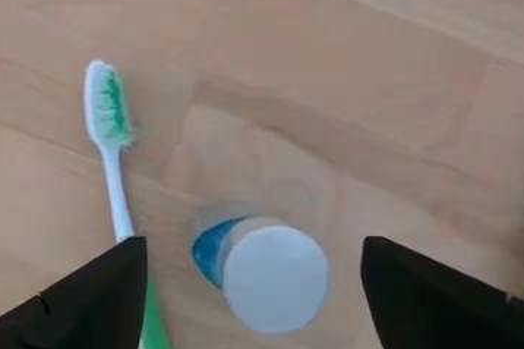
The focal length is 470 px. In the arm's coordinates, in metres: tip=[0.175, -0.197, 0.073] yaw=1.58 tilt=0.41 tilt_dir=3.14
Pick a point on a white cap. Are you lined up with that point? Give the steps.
White cap: at (265, 276)
Going straight down, the gripper lands at: (253, 253)
Gap right in the image ≈ 0.003 m
Gap up in the image ≈ -0.005 m
Image right, in the arm's axes = (cos(yaw), sin(yaw)) = (cos(1.58), sin(1.58)) = (-0.009, 1.000)
Image up, in the arm's axes = (-sin(yaw), cos(yaw)) = (-1.000, -0.009)
Move = gap right · image right + gap up · image up = 0.003 · (-0.009, 1.000) + (-0.005) · (-1.000, -0.009) = (0.005, 0.003) m
Goal = tip + move = (0.175, -0.197) + (0.005, 0.003) = (0.180, -0.194) m
Distance to move = √(0.005² + 0.003²) = 0.006 m
Lined up (within 0.02 m)? 0.006 < 0.02, so yes
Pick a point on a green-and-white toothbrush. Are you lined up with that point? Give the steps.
Green-and-white toothbrush: at (122, 222)
Going straight down, the gripper lands at: (253, 253)
Gap right in the image ≈ -0.043 m
Gap up in the image ≈ 0.003 m
Image right, in the arm's axes = (cos(yaw), sin(yaw)) = (cos(1.58), sin(1.58)) = (-0.009, 1.000)
Image up, in the arm's axes = (-sin(yaw), cos(yaw)) = (-1.000, -0.009)
Move = gap right · image right + gap up · image up = -0.043 · (-0.009, 1.000) + 0.003 · (-1.000, -0.009) = (-0.003, -0.043) m
Goal = tip + move = (0.175, -0.197) + (-0.003, -0.043) = (0.172, -0.240) m
Distance to move = √((-0.003)² + (-0.043)²) = 0.043 m
Lined up (within 0.02 m)? 0.043 ≥ 0.02, so no
